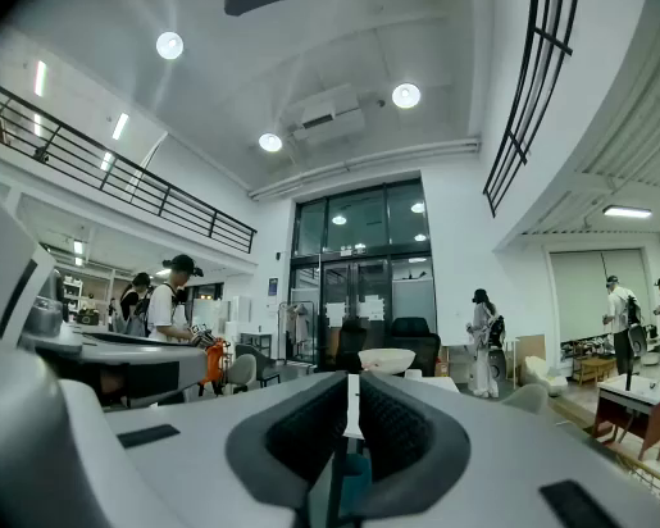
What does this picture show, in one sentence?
It shows a wide-angle view of a bright, high-ceilinged indoor workspace with several people standing around and a dark gripper in the foreground.
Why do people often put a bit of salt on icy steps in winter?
Salt lowers the freezing point of water, which helps the ice melt.
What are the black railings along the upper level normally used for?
Keeping people from falling
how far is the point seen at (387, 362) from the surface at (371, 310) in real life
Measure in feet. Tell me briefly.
Just about 10.3 ft.
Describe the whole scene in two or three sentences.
A fisheye view looks across a large white room with tall dark-framed glass doors and windows at the back. People wearing caps stand on the left and right sides, among tables and chairs. Round lights shine from the ceiling, and railings run along an upper level.
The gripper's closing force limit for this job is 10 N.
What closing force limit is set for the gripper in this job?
The gripper's closing force limit is 10 N.
